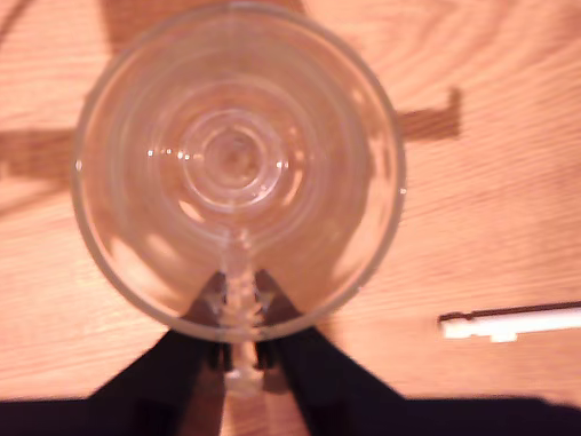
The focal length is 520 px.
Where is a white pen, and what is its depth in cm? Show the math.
Position in the image: (510, 324)
Edges: (509, 312), (511, 339)
Apparent span = √((511 − 509)² + (339 − 312)²) = 27 px
Physical span ≈ 1.2 cm
Distance = focal length × physical span ÷ apparent span = 520 × 1.2 ÷ 27 = 23.1 cm
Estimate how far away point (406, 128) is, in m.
0.209
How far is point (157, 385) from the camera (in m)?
0.083
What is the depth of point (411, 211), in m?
0.215
